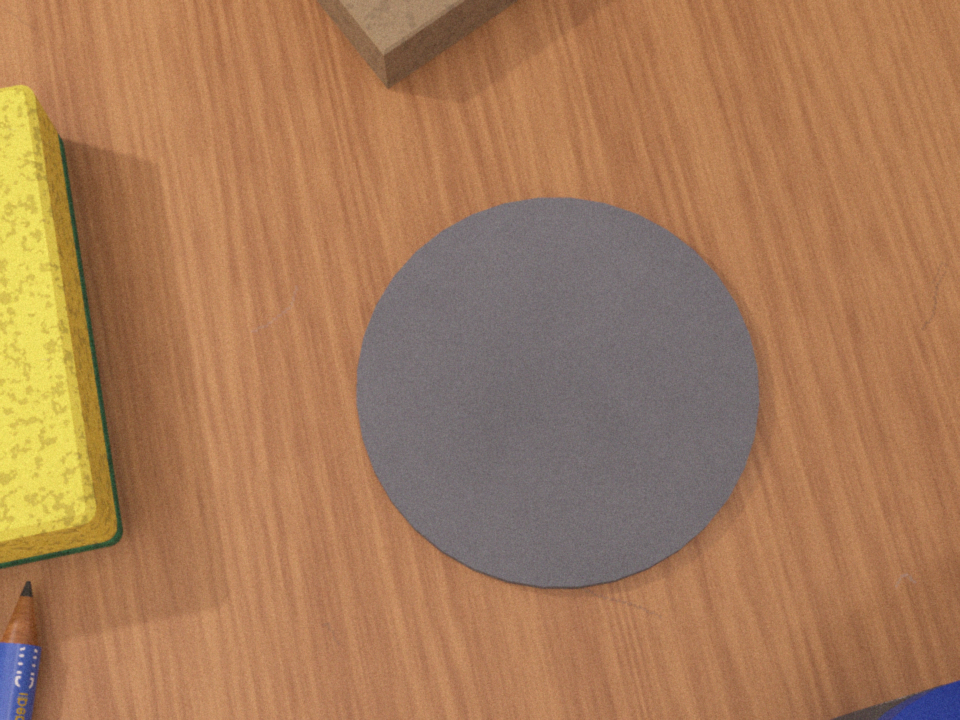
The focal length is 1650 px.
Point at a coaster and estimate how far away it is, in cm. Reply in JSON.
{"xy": [557, 393], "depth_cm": 41.6}
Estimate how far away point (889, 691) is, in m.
0.400
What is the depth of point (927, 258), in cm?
43.0
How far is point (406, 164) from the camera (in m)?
0.437
